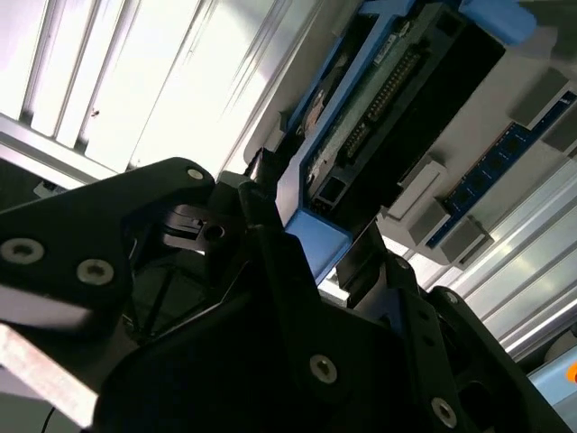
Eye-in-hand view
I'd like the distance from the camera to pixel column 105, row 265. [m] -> 0.067 meters
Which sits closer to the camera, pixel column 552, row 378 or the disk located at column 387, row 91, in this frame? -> the disk located at column 387, row 91
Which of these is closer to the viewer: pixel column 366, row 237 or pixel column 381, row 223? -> pixel column 366, row 237
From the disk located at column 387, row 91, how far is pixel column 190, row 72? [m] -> 0.182 meters
